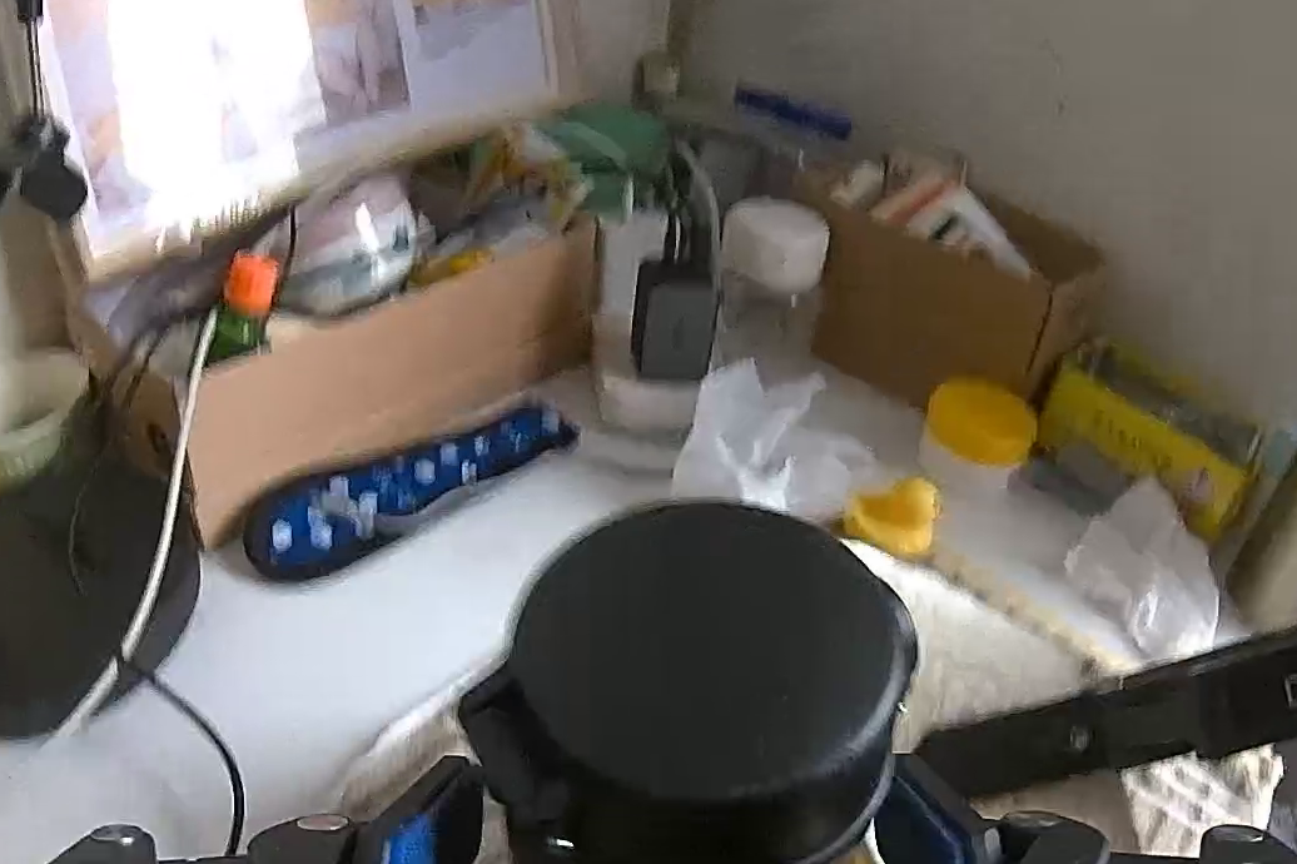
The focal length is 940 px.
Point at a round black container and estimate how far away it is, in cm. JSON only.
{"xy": [679, 734], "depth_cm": 10.5}
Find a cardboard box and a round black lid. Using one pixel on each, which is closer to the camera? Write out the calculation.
Cardboard box: at (915, 316), depth ≈ 56.6 cm
Round black lid: at (706, 661), depth ≈ 11.2 cm
Compare the depths: 11.2 < 56.6
Answer: round black lid
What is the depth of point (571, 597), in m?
0.119
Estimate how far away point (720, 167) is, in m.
0.646
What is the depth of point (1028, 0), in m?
0.528
